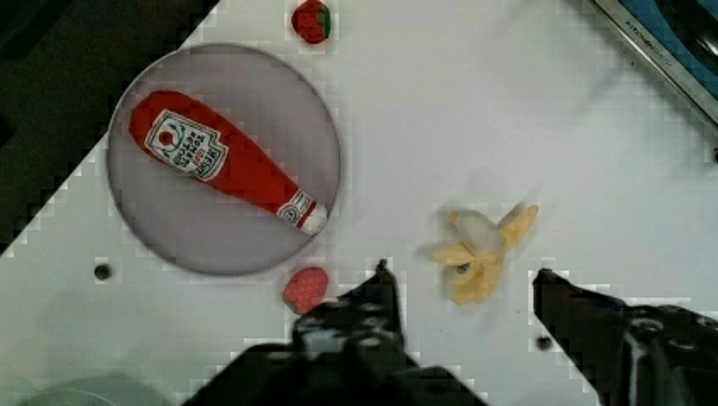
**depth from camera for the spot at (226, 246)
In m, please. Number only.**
0.579

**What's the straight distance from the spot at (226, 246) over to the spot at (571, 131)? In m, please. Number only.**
0.405

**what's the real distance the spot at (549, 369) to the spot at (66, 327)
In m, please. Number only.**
0.540

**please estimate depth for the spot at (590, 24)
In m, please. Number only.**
0.590

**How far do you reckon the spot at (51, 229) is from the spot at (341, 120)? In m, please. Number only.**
0.343

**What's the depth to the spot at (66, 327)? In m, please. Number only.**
0.583

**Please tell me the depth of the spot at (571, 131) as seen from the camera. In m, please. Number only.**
0.584

